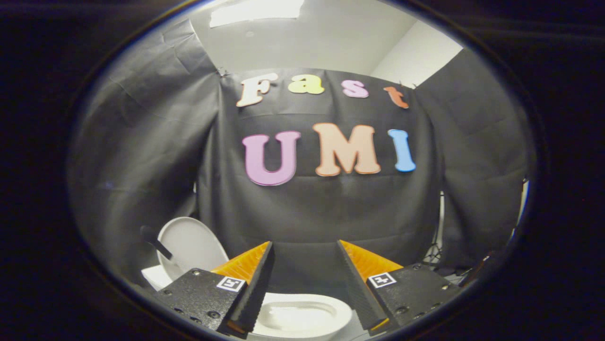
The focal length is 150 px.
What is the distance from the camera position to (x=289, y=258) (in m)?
0.598

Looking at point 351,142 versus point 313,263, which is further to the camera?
point 351,142

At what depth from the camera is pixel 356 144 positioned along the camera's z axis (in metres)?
0.783

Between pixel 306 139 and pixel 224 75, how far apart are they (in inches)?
48.27

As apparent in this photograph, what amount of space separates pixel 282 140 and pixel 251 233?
558mm

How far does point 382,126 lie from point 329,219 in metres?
0.713

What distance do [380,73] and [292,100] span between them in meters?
2.586

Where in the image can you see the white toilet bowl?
(303, 315)

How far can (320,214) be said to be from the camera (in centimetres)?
66.8

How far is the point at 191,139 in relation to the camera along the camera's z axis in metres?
0.612

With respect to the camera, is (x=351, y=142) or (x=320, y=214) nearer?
(x=320, y=214)

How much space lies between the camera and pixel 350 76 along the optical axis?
39.98 inches

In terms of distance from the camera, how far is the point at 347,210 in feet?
2.215

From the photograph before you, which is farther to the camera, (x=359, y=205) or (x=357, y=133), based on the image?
(x=357, y=133)

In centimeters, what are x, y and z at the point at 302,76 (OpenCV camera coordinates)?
(-3.4, -91.0, 99.0)

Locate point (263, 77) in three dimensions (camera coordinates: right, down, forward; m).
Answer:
(-0.353, -0.904, 0.973)

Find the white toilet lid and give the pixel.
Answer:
[189,243]

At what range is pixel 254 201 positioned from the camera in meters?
0.679

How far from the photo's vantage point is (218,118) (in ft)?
2.665
